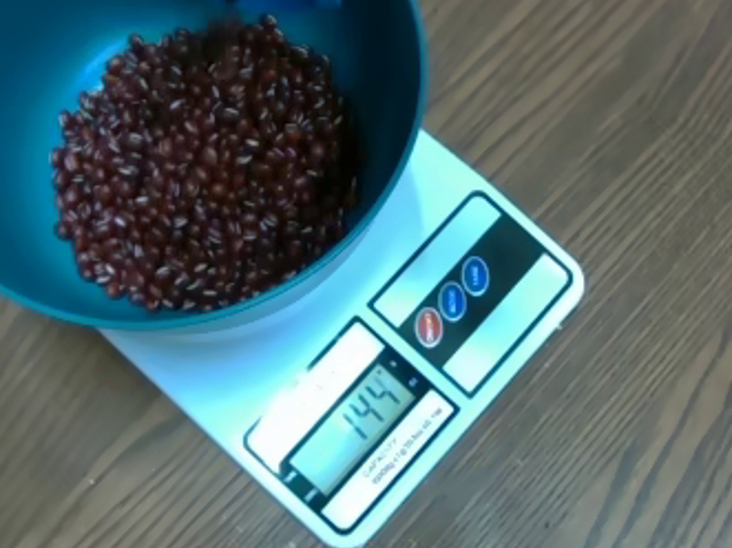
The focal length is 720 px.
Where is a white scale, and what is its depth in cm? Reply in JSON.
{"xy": [335, 390], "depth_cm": 28.2}
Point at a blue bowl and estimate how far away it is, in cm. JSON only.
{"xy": [9, 38], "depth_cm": 25.6}
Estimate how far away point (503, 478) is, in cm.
29.3
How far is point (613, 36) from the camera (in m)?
0.333
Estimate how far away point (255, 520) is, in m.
0.291
